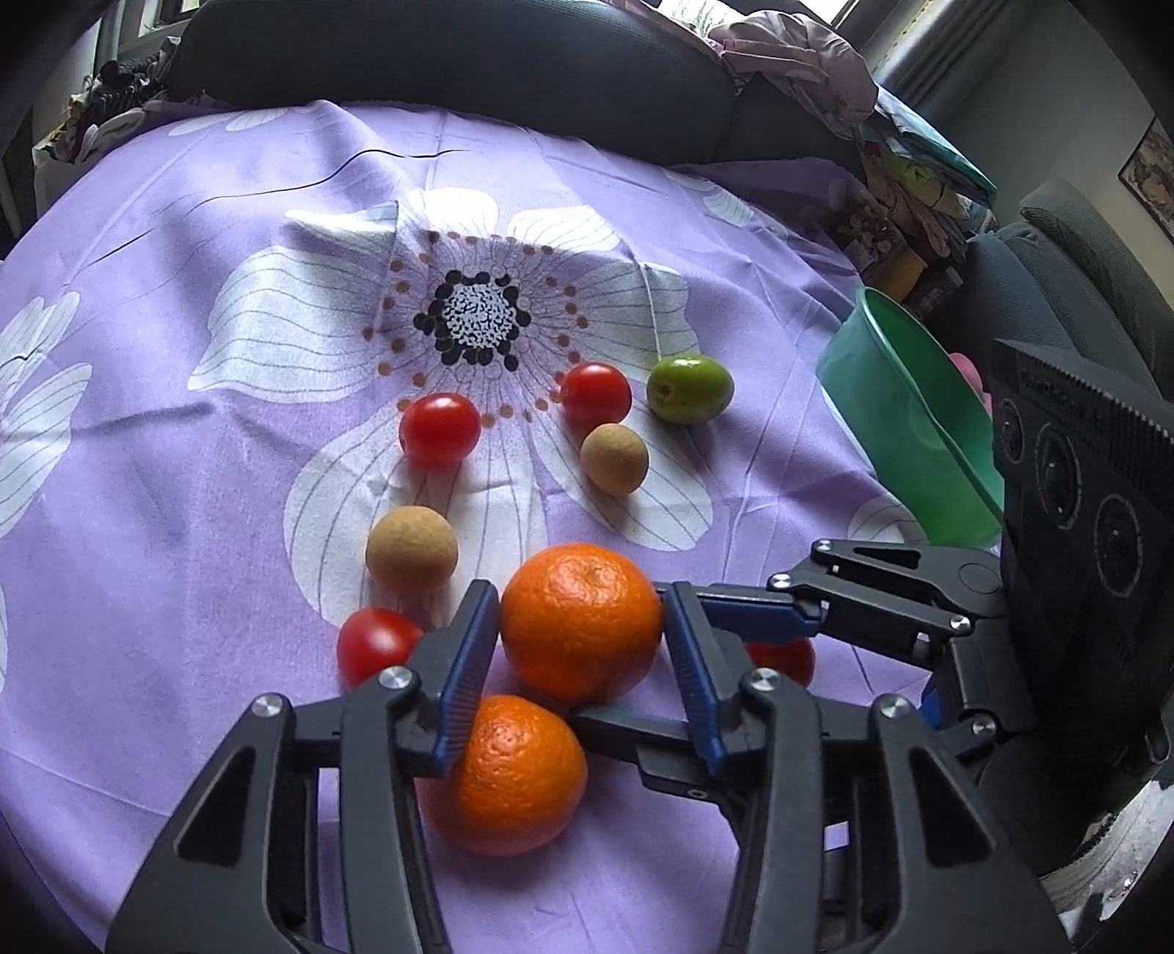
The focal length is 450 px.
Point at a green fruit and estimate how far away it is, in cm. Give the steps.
Position in the image: (690, 389)
Endpoints: (690, 355), (690, 423)
Size in pixels = 423 - 355 = 68 px
True size ≈ 3.0 cm
Distance from the camera = focal length * true size / size in pixels = 450 * 3.0 / 68 = 19.9 cm
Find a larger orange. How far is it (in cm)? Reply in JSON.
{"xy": [580, 610], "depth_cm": 10.3}
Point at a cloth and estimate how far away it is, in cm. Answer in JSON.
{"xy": [218, 339], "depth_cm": 10.9}
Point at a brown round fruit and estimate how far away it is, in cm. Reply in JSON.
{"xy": [413, 541], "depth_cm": 11.5}
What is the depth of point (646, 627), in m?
0.108
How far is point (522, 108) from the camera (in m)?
0.387
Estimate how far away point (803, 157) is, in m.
0.480
